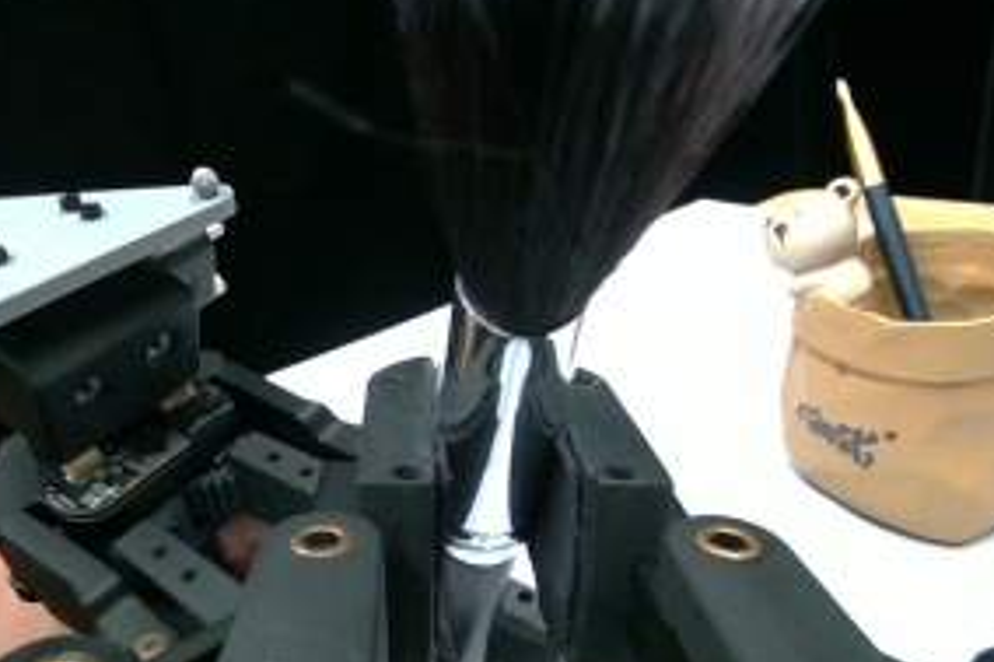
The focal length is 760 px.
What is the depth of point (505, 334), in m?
0.081
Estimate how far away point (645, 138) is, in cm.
6.0
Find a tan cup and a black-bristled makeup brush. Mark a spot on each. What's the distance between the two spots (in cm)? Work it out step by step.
Tan cup: at (929, 404), depth ~ 21.4 cm
Black-bristled makeup brush: at (589, 75), depth ~ 5.6 cm
Difference in the image plane ~ 13.5 cm
Depth difference = 21.4 - 5.6 = 15.8 cm
Straight-line distance = sqrt(difference in the image plane**2 + depth difference**2) = sqrt(13.5**2 + 15.8**2) = 20.8 cm
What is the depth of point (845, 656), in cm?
5.6
